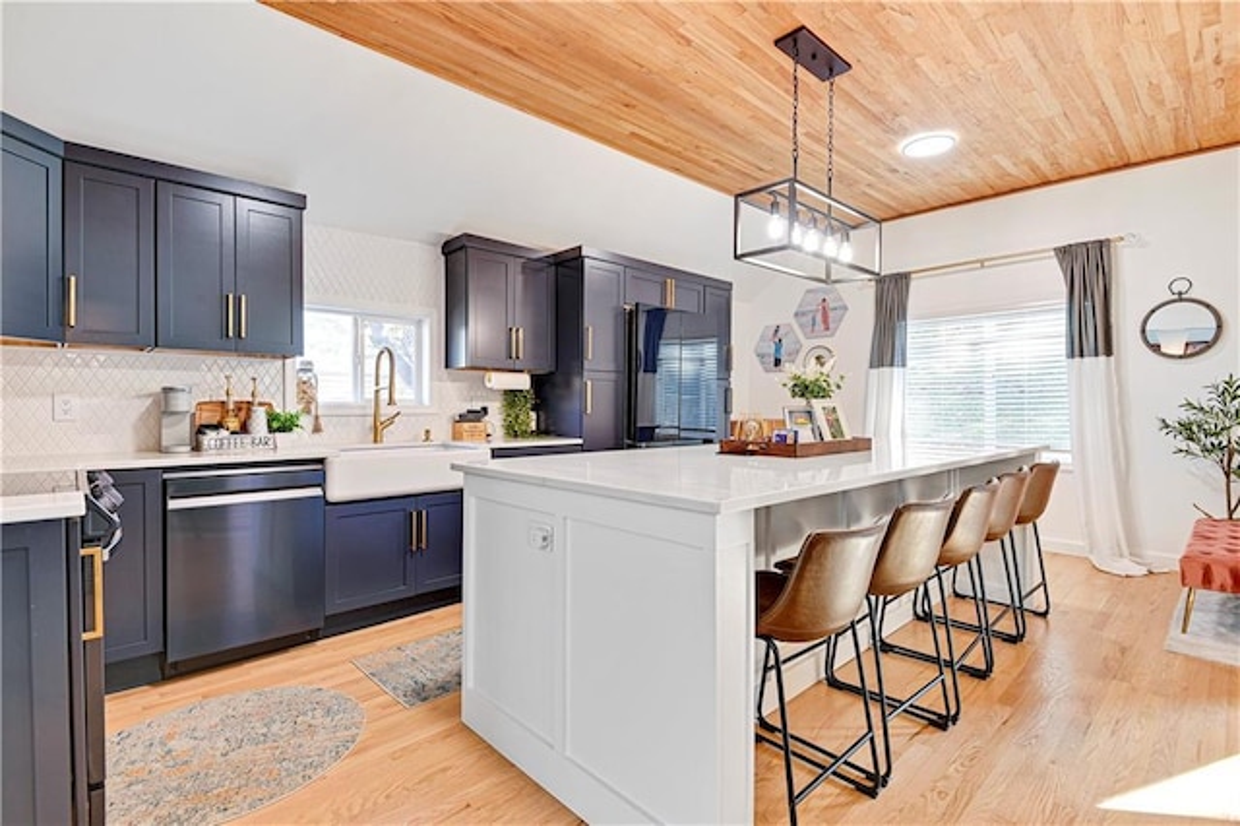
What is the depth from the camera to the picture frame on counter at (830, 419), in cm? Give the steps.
Opposite edges: (819, 399), (836, 440)
Physical size across the line of sight ≈ 20.8 cm
Size in pixels = √((836 - 819)² + (440 - 399)²) = 44 px
Focal length ≈ 610 px
Distance = focal length · physical size / size in pixels = 610 · 20.8 / 44 = 288.4 cm
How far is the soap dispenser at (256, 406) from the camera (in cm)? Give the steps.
Opposite edges: (257, 377), (256, 436)
Physical size across the line of sight ≈ 32.2 cm
Size in pixels = √((257 - 256)² + (436 - 377)²) = 59 px
Distance = focal length · physical size / size in pixels = 610 · 32.2 / 59 = 332.9 cm
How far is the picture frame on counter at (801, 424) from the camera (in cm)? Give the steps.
Opposite edges: (795, 404), (805, 443)
Physical size across the line of sight ≈ 18.7 cm
Size in pixels = √((805 - 795)² + (443 - 404)²) = 40 px
Distance = focal length · physical size / size in pixels = 610 · 18.7 / 40 = 285.2 cm
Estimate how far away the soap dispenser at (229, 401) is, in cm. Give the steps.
Opposite edges: (225, 374), (234, 431)
Physical size across the line of sight ≈ 31.1 cm
Size in pixels = √((234 - 225)² + (431 - 374)²) = 58 px
Distance = focal length · physical size / size in pixels = 610 · 31.1 / 58 = 327.1 cm
